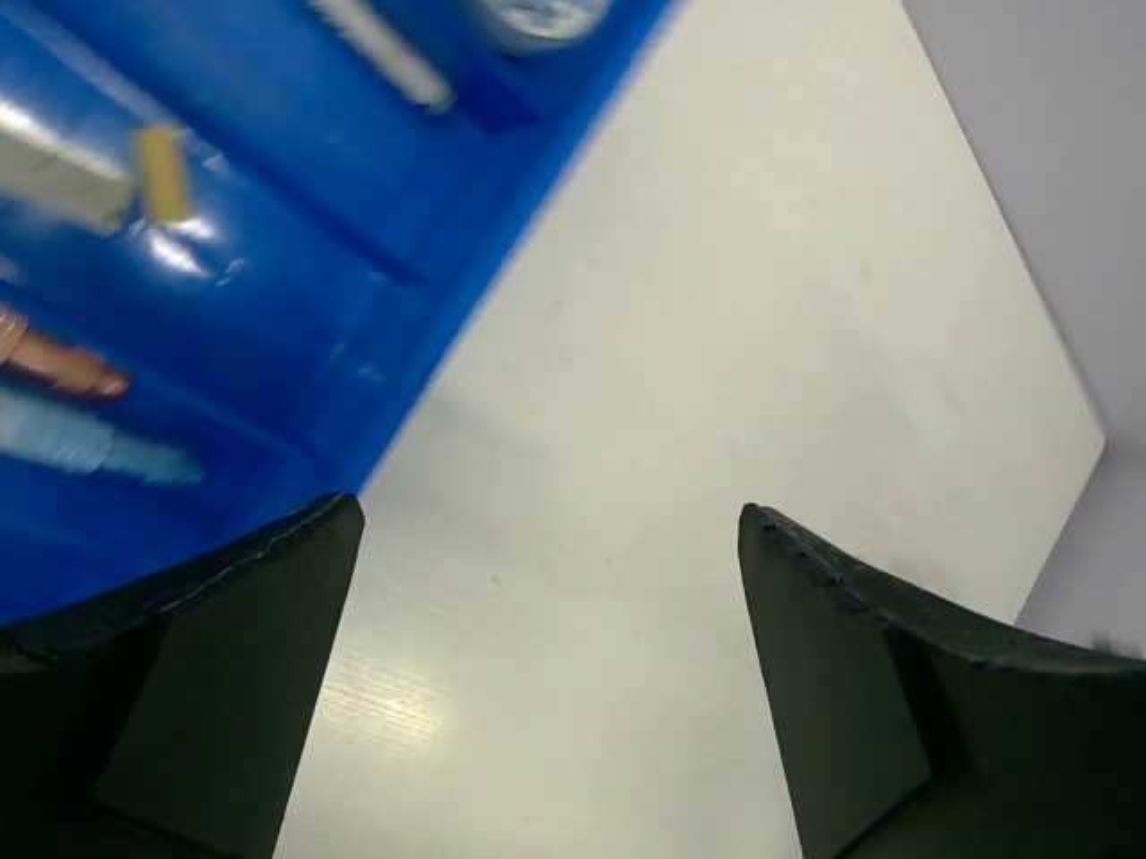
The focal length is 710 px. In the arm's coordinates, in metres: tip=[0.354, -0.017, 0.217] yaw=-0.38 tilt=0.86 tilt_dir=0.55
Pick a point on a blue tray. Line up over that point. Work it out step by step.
Blue tray: at (280, 323)
Going straight down, the gripper lands at: (346, 408)
Gap right in the picture ≈ -0.009 m
Gap up in the picture ≈ 0.028 m
Picture right, in the arm's axes = (cos(yaw), sin(yaw)) = (cos(-0.38), sin(-0.38)) = (0.929, -0.371)
Picture up, in the arm's axes = (-sin(yaw), cos(yaw)) = (0.371, 0.929)
Move = gap right × picture right + gap up × picture up = -0.009 × (0.929, -0.371) + 0.028 × (0.371, 0.929) = (0.002, 0.029) m
New position = tip + move = (0.354, -0.017) + (0.002, 0.029) = (0.356, 0.012) m
Distance to move = √(0.002² + 0.029²) = 0.029 m
Lined up already (within 0.02 m)? 0.029 ≥ 0.02, so no
